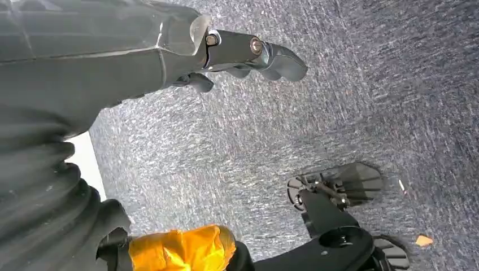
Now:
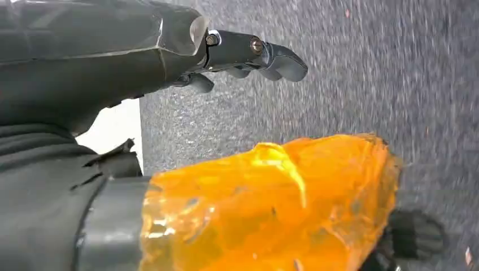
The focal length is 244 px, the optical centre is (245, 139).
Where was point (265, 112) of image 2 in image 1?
[215, 114]
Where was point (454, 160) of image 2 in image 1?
[371, 110]
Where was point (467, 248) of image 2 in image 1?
[400, 178]
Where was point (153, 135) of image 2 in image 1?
[113, 167]
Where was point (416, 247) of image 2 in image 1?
[364, 191]
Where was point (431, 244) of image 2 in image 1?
[375, 185]
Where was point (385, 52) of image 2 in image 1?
[299, 38]
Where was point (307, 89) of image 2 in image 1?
[246, 84]
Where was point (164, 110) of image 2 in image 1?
[119, 139]
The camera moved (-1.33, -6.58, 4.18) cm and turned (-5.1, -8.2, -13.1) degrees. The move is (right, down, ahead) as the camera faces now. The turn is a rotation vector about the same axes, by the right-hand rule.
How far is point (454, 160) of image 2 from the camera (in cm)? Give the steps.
Match in image 1: (371, 110)
Lens distortion: small
Corrected for the turn = (371, 110) rotated by (5.1, 8.2, 13.1) degrees = (427, 121)
Disparity in y = 121 − 160 = -39 px
Pixels from centre = 121 − 139 = -18 px
Depth = (focal length × move down − pixels from centre × move ahead) / disparity = (244 × (-6.58) − (-18) × 4.18) / (-39) = (-1605.52 − (-75.24)) / (-39) = -1530.28 / (-39) = 39.2 cm
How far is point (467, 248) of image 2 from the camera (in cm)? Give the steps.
Match in image 1: (400, 178)
Lens distortion: small
Corrected for the turn = (400, 178) rotated by (5.1, 8.2, 13.1) degrees = (438, 200)
Disparity in y = 200 − 248 = -48 px
Pixels from centre = 200 − 139 = 61 px
Depth = (focal length × move down − pixels from centre × move ahead) / disparity = (244 × (-6.58) − 61 × 4.18) / (-48) = (-1605.52 − 254.98) / (-48) = -1860.5 / (-48) = 38.8 cm
